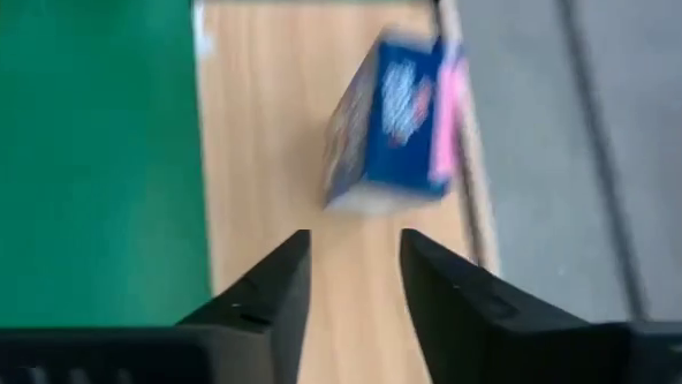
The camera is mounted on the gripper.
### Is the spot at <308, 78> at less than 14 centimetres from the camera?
no

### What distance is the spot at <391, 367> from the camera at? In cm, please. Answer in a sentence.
By my estimate, the spot at <391, 367> is 27.4 centimetres from the camera.

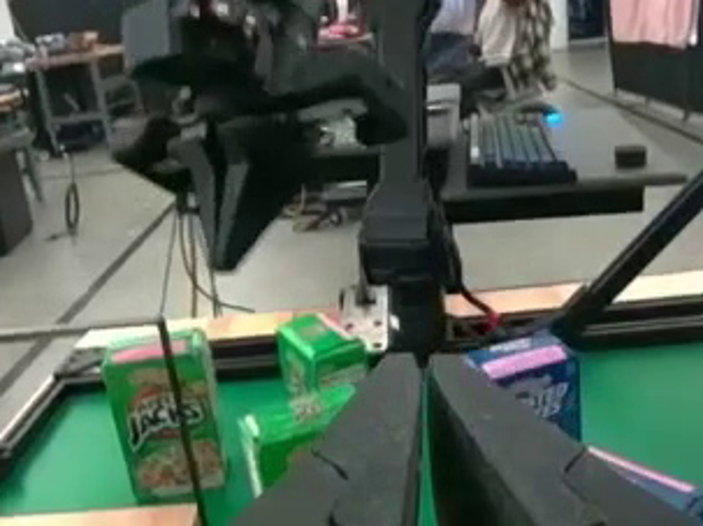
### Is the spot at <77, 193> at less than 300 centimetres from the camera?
no

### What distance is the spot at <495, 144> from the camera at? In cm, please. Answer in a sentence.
By my estimate, the spot at <495, 144> is 121.3 centimetres from the camera.

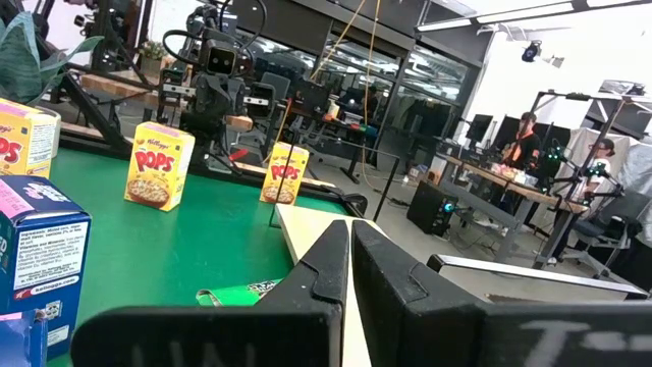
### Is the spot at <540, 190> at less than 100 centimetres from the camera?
no

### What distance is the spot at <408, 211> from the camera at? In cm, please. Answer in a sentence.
By my estimate, the spot at <408, 211> is 393.1 centimetres from the camera.

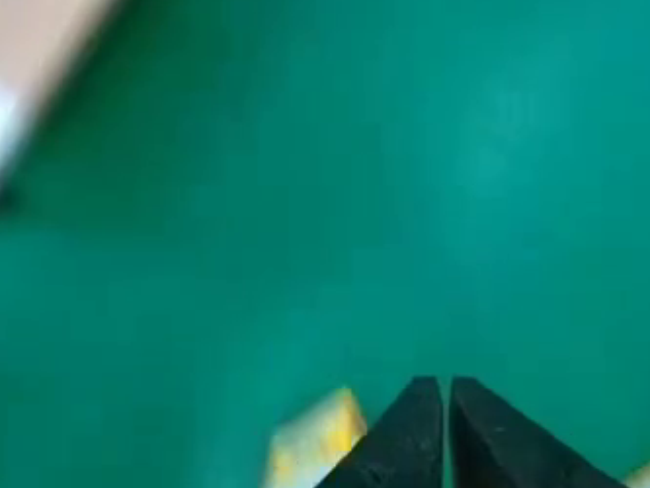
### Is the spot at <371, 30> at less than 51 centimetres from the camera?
yes

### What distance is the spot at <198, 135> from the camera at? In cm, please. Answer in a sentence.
By my estimate, the spot at <198, 135> is 28.3 centimetres from the camera.

